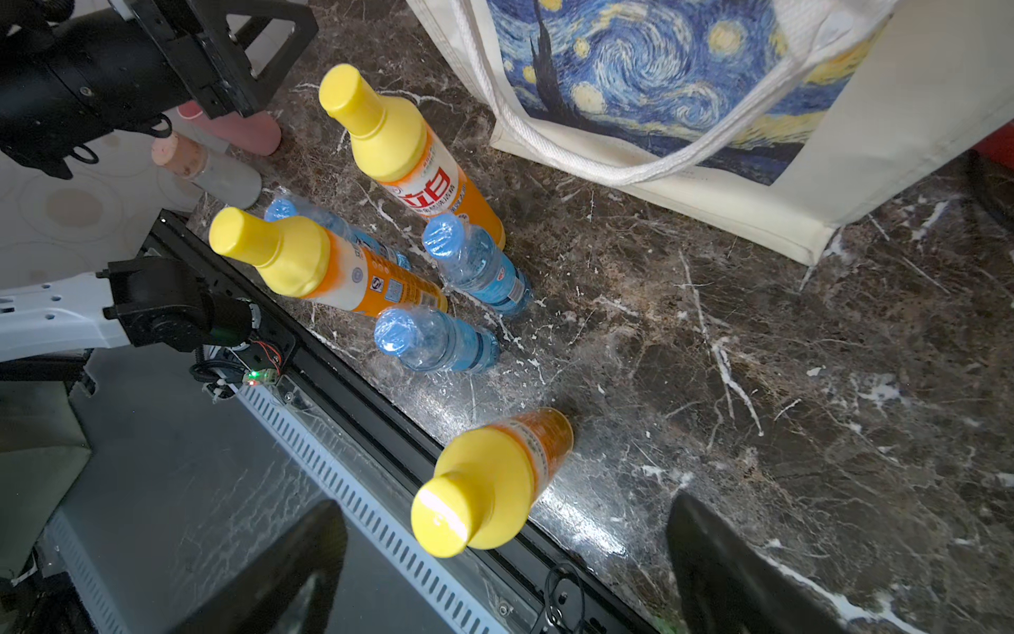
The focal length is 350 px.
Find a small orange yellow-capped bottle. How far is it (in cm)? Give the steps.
Location: (308, 262)
Opposite edges: (311, 300), (343, 239)
Apparent span = sqrt((343 - 311)^2 + (300 - 239)^2) = 69 px
Real span: about 4.7 cm
Depth = focal length * real span / apparent span = 350 * 4.7 / 69 = 23.8 cm
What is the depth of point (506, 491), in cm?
16.5
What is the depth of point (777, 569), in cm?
29.4
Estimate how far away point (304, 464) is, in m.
0.45
